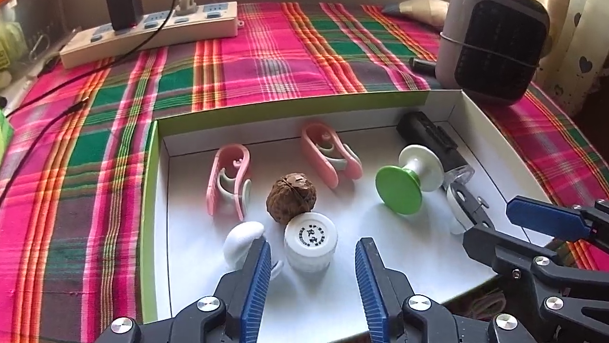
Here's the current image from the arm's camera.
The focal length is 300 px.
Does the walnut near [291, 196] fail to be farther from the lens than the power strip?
yes
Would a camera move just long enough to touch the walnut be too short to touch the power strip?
yes
